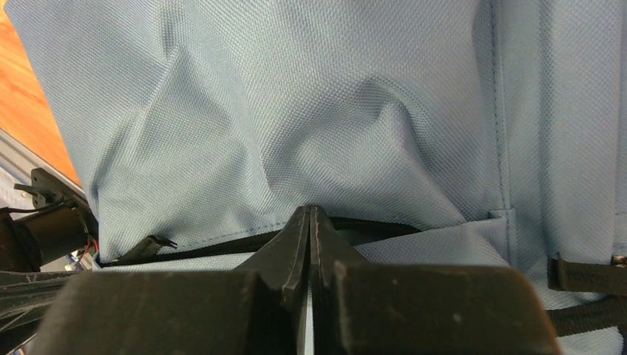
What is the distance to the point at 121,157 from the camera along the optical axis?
14.8 cm

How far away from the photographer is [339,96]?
10.4cm

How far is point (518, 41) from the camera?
10.5 centimetres

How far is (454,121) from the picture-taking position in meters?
0.108

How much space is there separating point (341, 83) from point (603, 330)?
0.138 metres

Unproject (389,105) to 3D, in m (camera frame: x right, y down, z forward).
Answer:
(0.027, -0.024, 0.108)

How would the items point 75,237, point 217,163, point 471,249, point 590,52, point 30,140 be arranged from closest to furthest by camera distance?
point 590,52 < point 471,249 < point 217,163 < point 75,237 < point 30,140

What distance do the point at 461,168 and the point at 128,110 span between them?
0.142 meters

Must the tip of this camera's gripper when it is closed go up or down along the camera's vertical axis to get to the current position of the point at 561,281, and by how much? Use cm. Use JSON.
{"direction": "down", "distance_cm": 2.0}

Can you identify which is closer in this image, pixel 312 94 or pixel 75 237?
pixel 312 94

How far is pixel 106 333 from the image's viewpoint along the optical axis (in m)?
0.030

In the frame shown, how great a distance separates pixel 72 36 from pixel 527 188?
201 millimetres

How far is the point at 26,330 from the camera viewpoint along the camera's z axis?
0.183 meters

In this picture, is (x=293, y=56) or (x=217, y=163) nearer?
(x=293, y=56)

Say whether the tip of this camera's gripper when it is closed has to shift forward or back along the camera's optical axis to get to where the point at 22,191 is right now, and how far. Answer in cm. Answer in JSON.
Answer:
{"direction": "forward", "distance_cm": 30.7}

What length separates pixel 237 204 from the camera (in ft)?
0.492

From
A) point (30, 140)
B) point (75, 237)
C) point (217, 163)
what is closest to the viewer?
point (217, 163)

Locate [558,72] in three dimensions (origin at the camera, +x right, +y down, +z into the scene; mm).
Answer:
(80, -33, 101)

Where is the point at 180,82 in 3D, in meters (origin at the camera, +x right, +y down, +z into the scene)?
(-0.056, -0.040, 0.135)

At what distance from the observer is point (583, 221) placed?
11.1 cm

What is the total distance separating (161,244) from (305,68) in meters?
0.111

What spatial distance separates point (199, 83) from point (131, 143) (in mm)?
44

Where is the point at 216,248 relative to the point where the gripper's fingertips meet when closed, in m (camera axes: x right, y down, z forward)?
(-0.039, 0.016, 0.002)

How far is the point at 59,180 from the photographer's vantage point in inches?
16.69

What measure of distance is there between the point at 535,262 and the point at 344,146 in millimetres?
89

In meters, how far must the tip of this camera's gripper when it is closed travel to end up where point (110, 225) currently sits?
0.096
